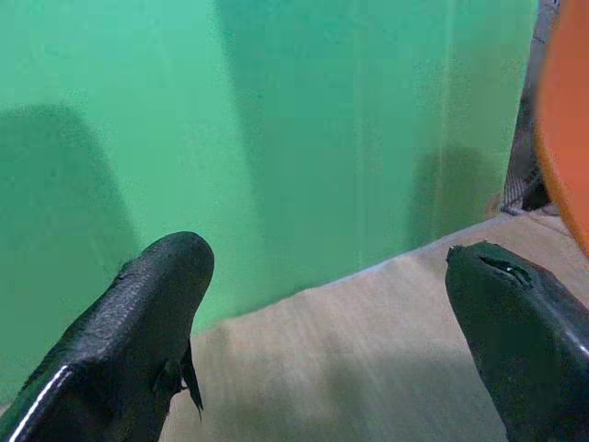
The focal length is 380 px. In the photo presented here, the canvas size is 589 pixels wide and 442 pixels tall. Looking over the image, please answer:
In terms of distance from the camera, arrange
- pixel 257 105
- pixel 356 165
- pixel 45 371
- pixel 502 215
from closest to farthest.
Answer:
pixel 45 371 < pixel 257 105 < pixel 356 165 < pixel 502 215

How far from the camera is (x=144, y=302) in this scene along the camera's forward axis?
0.07 metres

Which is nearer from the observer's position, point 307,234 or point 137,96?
point 137,96

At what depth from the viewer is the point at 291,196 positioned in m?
0.26

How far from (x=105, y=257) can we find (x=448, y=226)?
0.28m

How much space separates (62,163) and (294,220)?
0.14 metres

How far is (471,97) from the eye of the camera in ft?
0.92

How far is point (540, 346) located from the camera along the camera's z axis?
0.07 m

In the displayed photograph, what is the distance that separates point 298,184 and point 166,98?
99 millimetres

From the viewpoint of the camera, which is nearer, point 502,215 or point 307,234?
point 307,234

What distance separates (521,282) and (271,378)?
19.2cm

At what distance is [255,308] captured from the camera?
284 millimetres

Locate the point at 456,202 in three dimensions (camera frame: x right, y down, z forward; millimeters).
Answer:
(140, -17, 328)

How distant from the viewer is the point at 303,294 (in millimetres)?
295

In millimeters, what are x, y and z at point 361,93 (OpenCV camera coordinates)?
(41, -83, 243)

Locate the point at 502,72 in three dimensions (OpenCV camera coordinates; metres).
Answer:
(0.156, -0.114, 0.283)

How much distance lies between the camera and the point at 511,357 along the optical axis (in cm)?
7.3

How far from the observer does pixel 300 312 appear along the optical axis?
279 mm

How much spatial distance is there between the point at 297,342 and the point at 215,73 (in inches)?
6.98

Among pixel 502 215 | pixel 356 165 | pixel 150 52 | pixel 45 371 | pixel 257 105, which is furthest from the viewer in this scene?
pixel 502 215

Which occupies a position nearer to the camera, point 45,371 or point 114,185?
point 45,371

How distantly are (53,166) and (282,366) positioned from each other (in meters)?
0.17

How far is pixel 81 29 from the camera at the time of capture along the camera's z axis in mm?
170
